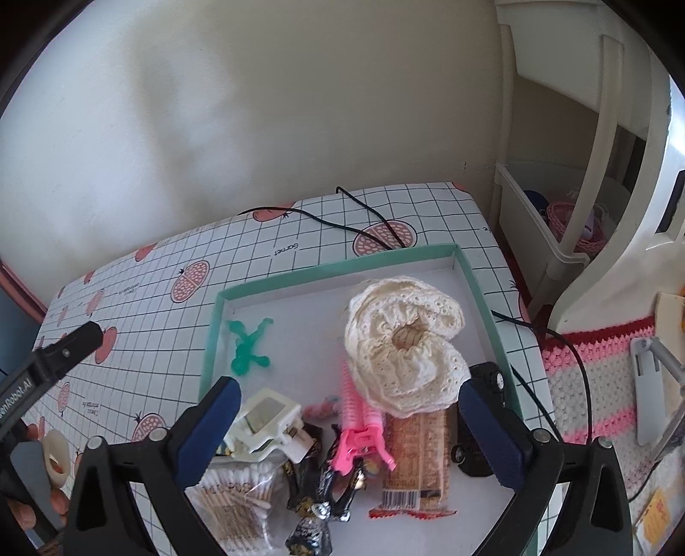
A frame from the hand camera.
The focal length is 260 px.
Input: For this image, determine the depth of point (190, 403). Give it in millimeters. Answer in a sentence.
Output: The camera sees point (190, 403) at a depth of 206 millimeters.
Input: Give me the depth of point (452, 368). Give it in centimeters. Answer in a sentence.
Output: The camera sees point (452, 368) at a depth of 12.8 centimeters.
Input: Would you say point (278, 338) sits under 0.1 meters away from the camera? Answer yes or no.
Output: No
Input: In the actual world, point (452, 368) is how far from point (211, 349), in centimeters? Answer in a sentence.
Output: Measured in 3D, the distance from point (452, 368) to point (211, 349) is 19.0 centimeters.
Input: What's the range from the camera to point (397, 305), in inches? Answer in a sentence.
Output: Point (397, 305) sits 5.8 inches from the camera.
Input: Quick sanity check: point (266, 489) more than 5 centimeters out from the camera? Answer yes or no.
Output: Yes
